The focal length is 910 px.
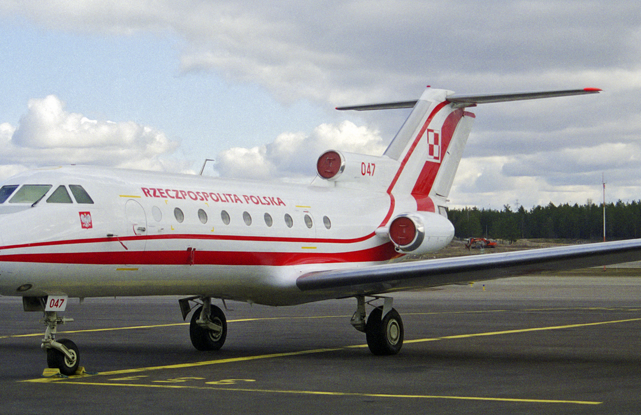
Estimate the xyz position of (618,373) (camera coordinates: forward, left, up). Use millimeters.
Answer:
(13862, -4489, -2494)

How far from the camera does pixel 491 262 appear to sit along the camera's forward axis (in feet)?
52.1

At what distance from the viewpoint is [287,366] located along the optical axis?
15035 mm

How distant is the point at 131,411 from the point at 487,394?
14.6ft

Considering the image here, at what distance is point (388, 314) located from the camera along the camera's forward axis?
57.1 ft

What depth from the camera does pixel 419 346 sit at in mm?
18985

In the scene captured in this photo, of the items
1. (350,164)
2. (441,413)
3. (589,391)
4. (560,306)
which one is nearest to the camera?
(441,413)

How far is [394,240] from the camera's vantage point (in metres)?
19.7

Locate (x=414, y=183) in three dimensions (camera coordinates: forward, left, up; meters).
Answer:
(21.74, -2.23, 0.56)

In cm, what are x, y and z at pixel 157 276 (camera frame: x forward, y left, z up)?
(1520, 273, -116)

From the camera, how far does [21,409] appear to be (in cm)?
1025

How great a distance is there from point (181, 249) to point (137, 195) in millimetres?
1188

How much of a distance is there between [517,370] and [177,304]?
24897 millimetres

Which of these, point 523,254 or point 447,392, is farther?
point 523,254

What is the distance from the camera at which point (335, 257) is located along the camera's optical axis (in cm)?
1905

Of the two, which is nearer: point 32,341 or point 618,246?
point 618,246

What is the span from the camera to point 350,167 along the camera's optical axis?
20.6m

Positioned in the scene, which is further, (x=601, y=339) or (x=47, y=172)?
(x=601, y=339)

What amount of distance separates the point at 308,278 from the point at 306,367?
8.35 ft

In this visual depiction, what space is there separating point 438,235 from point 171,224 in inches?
265

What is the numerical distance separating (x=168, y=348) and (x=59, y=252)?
5.54 metres

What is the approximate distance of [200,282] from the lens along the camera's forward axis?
16139 mm

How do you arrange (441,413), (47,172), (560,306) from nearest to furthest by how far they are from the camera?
(441,413) < (47,172) < (560,306)
